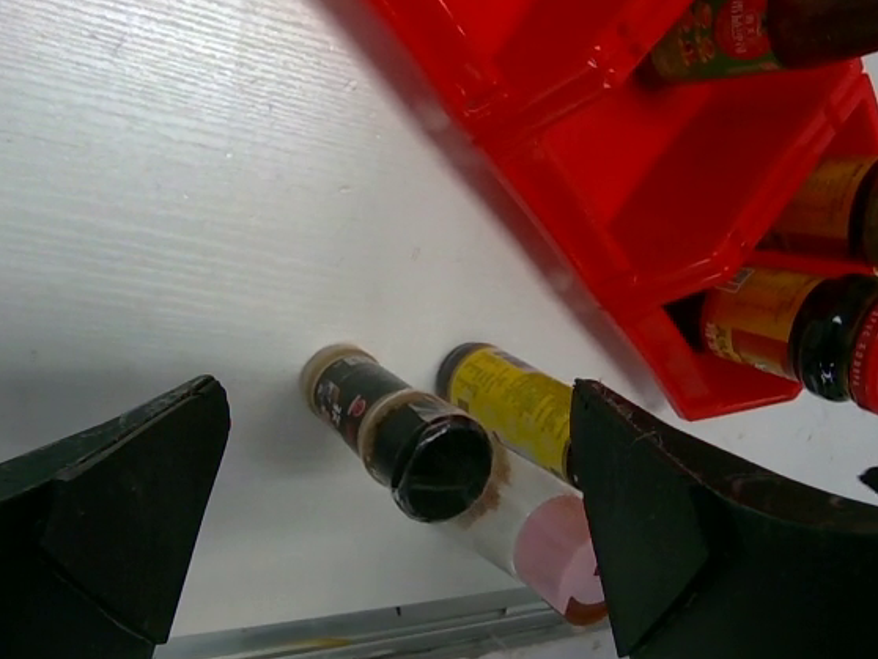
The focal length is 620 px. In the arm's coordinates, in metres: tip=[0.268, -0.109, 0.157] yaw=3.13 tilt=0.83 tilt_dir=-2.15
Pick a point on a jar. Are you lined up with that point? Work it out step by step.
Jar: at (848, 337)
Where the gripper would land if it went straight down: (239, 299)
Offset right in the picture ≈ 0.247 m
Offset up in the picture ≈ -0.019 m
Picture right, in the arm's axes = (cos(yaw), sin(yaw)) = (cos(3.13), sin(3.13)) = (-1.000, 0.012)
Picture up, in the arm's axes = (-sin(yaw), cos(yaw)) = (-0.012, -1.000)
Move = offset right * picture right + offset up * picture up = 0.247 * (-1.000, 0.012) + (-0.019) * (-0.012, -1.000) = (-0.247, 0.022) m
Goal = tip + move = (0.268, -0.109) + (-0.247, 0.022) = (0.021, -0.087) m
Length of the move = sqrt((-0.247)^2 + 0.022^2) = 0.248 m
Lined up (within 0.02 m)? 0.248 >= 0.02, so no
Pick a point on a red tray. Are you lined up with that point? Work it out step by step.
Red tray: at (656, 187)
Where the gripper would land if it went straight down: (239, 299)
Offset right in the picture ≈ 0.236 m
Offset up in the picture ≈ 0.049 m
Picture right, in the arm's axes = (cos(yaw), sin(yaw)) = (cos(3.13), sin(3.13)) = (-1.000, 0.012)
Picture up, in the arm's axes = (-sin(yaw), cos(yaw)) = (-0.012, -1.000)
Move = offset right * picture right + offset up * picture up = 0.236 * (-1.000, 0.012) + 0.049 * (-0.012, -1.000) = (-0.237, -0.046) m
Goal = tip + move = (0.268, -0.109) + (-0.237, -0.046) = (0.031, -0.155) m
Length of the move = sqrt((-0.237)^2 + (-0.046)^2) = 0.241 m
Lined up (within 0.02 m)? 0.241 >= 0.02, so no
